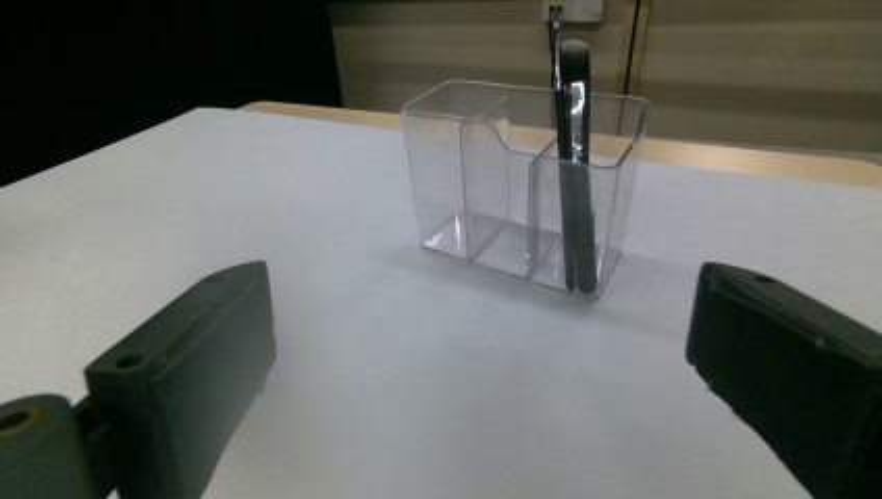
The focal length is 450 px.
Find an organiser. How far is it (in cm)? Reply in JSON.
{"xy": [487, 171], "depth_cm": 24.9}
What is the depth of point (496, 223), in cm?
26.7
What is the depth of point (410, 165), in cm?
28.1
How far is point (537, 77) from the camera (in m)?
1.475
